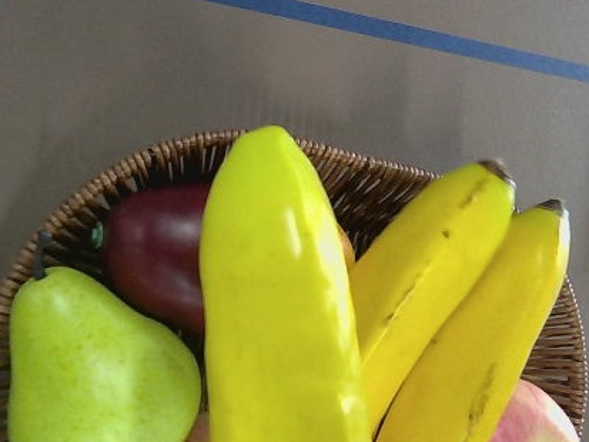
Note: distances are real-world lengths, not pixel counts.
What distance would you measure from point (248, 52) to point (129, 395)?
0.582ft

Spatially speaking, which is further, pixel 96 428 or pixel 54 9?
pixel 54 9

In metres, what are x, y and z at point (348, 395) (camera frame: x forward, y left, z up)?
(0.141, -0.011, -0.036)

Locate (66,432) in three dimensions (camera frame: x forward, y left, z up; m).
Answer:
(0.236, 0.082, -0.076)

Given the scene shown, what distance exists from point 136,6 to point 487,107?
212mm

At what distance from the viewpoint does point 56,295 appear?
0.245 meters

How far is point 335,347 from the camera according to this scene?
0.141 metres

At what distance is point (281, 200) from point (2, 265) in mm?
194

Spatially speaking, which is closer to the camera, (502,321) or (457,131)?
(502,321)

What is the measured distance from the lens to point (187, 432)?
25.4cm

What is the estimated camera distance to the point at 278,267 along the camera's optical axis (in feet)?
0.461

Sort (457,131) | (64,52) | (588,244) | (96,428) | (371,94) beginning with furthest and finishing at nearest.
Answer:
(588,244) → (457,131) → (371,94) → (64,52) → (96,428)

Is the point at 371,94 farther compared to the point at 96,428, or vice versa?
the point at 371,94

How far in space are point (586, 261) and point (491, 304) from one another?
19.1 centimetres

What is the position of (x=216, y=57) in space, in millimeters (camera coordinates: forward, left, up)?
(322, 39, 81)

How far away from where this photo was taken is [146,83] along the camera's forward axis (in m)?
0.308

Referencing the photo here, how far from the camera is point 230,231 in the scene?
0.146 m

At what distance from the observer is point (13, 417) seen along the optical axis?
245 millimetres

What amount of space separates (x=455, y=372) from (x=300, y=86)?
0.161 metres

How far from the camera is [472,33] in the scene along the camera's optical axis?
0.385 metres

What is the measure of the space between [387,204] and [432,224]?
0.068m

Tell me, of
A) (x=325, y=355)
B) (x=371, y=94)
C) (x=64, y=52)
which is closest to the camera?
(x=325, y=355)

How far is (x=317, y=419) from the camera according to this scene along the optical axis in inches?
5.46
